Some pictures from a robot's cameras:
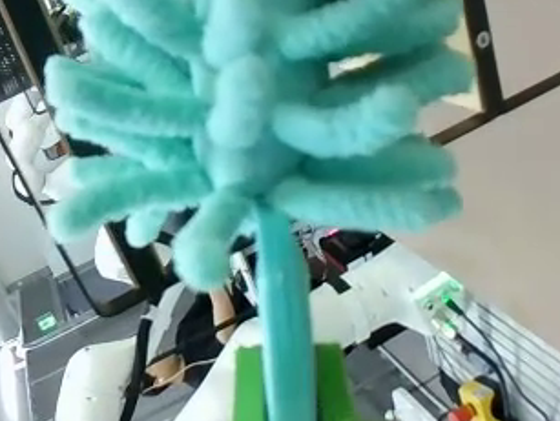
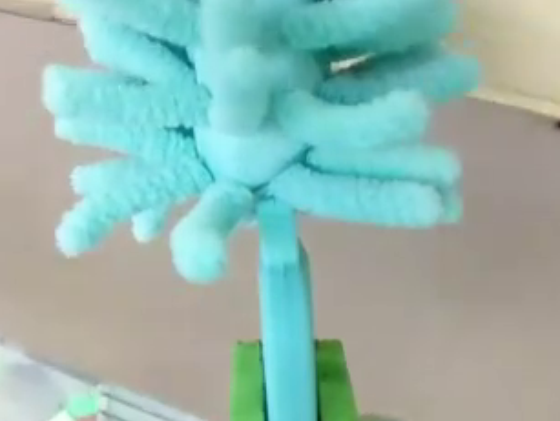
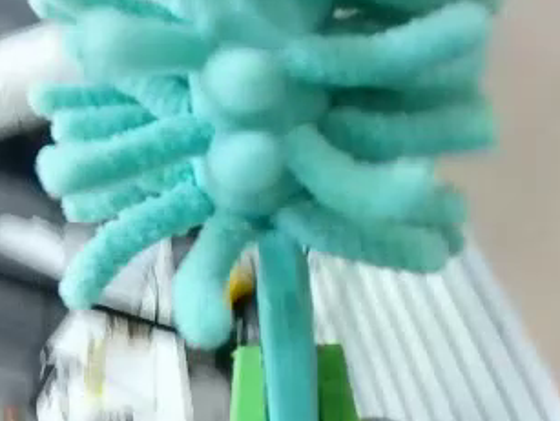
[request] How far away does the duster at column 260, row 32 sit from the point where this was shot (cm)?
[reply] 9.5
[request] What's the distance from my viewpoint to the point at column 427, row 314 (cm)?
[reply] 60.3
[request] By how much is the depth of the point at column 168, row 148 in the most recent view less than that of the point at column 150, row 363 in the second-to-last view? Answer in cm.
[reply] 57.9
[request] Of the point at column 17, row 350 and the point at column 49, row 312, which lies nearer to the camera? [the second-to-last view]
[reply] point at column 49, row 312
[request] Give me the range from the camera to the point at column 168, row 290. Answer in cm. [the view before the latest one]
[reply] 66.4
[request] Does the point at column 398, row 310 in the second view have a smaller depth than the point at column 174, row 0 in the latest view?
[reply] nope
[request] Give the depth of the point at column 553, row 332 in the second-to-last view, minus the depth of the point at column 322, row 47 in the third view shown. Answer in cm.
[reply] 44.8
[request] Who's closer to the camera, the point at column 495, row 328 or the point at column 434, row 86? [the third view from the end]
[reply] point at column 434, row 86
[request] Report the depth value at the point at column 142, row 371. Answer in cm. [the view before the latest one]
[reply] 68.6
